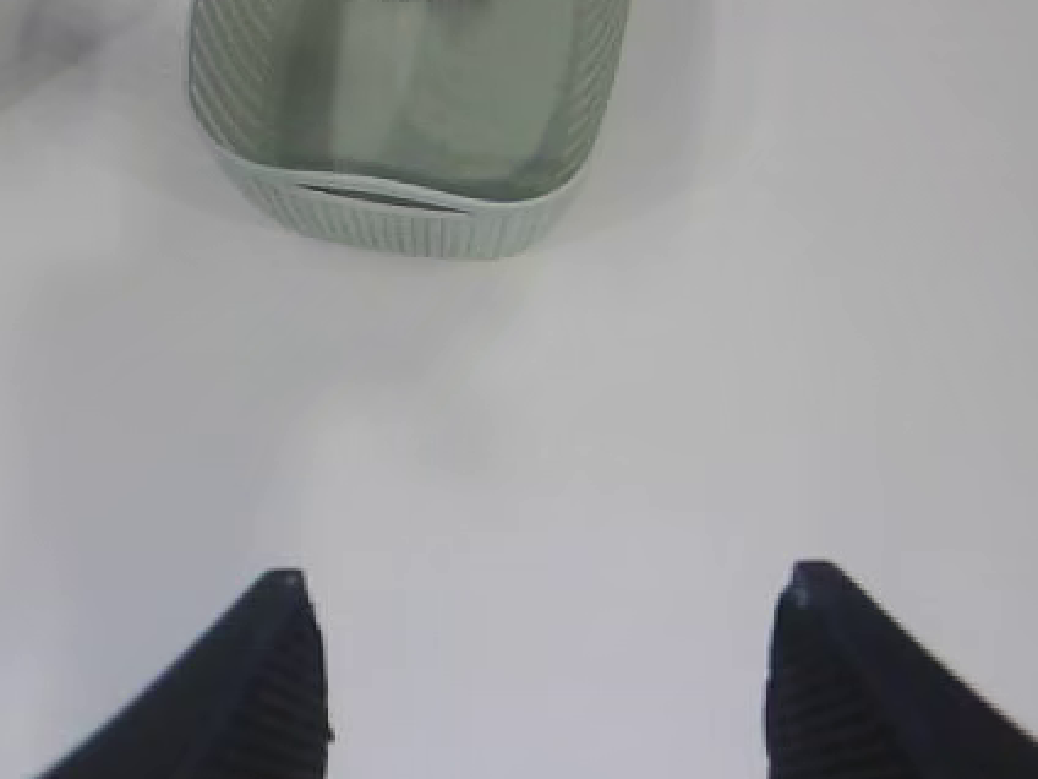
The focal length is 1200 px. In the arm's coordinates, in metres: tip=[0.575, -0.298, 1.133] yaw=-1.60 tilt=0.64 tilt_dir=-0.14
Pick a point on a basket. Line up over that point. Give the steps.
Basket: at (388, 123)
Spot straight below the gripper: (456, 601)
Gap right in the picture ≈ -0.030 m
Gap up in the picture ≈ 0.202 m
Picture right, in the arm's axes = (cos(yaw), sin(yaw)) = (cos(-1.60), sin(-1.60)) = (-0.029, -1.000)
Picture up, in the arm's axes = (-sin(yaw), cos(yaw)) = (1.000, -0.029)
Move = gap right * picture right + gap up * picture up = -0.030 * (-0.029, -1.000) + 0.202 * (1.000, -0.029) = (0.203, 0.024) m
Goal = tip + move = (0.575, -0.298) + (0.203, 0.024) = (0.778, -0.274) m
Length of the move = sqrt(0.203^2 + 0.024^2) = 0.204 m
Lined up to begin with (within 0.02 m)? 0.204 >= 0.02, so no
